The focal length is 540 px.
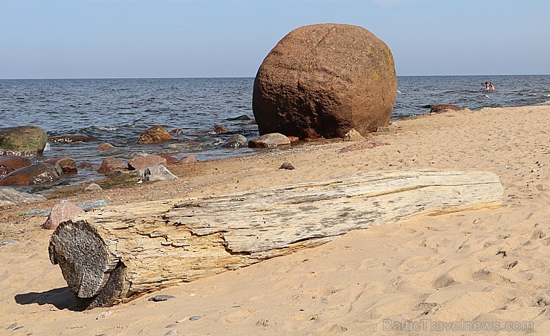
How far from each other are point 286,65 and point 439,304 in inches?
440

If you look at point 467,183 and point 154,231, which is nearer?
point 154,231

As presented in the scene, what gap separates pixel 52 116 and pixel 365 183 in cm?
2496

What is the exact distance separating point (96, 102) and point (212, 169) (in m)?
28.8

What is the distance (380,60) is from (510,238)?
10361 millimetres

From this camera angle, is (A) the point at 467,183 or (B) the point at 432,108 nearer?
(A) the point at 467,183

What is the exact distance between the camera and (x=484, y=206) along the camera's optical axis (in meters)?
5.51

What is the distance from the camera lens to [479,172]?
5664mm

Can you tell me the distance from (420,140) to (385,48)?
3784 mm

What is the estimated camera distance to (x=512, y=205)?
18.4 feet

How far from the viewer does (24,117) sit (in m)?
26.1

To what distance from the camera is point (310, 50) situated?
45.1 feet

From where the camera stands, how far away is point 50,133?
19.5 m

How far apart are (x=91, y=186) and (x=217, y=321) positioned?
7176 mm

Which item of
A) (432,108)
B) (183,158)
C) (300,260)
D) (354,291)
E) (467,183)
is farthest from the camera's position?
(432,108)

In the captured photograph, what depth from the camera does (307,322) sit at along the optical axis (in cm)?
319

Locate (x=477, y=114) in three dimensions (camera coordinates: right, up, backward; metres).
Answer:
(6.41, 1.70, -17.05)

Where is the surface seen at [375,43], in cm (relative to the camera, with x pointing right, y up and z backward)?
(267, 330, -1427)

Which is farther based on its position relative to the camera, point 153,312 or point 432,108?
point 432,108

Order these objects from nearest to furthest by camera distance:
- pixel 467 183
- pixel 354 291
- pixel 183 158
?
1. pixel 354 291
2. pixel 467 183
3. pixel 183 158

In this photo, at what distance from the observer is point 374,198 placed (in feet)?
16.3

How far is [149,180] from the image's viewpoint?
34.4ft

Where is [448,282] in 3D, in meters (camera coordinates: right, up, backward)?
(1.16, -0.76, -3.59)
